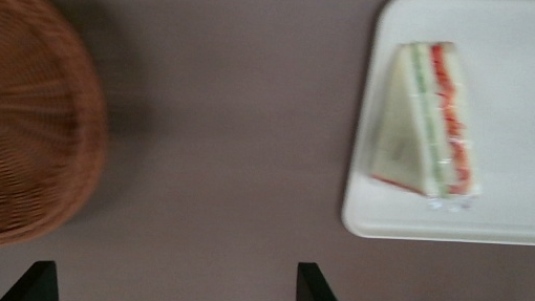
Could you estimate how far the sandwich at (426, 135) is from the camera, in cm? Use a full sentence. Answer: The camera is separated from the sandwich at (426, 135) by 33.2 cm.
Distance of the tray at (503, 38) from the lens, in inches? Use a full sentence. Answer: The tray at (503, 38) lies at roughly 14.8 in from the camera.
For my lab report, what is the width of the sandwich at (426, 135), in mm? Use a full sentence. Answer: The sandwich at (426, 135) has a width of 85 mm.
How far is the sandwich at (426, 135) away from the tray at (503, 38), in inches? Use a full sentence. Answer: The real-world distance between the sandwich at (426, 135) and the tray at (503, 38) is approximately 5.5 in.
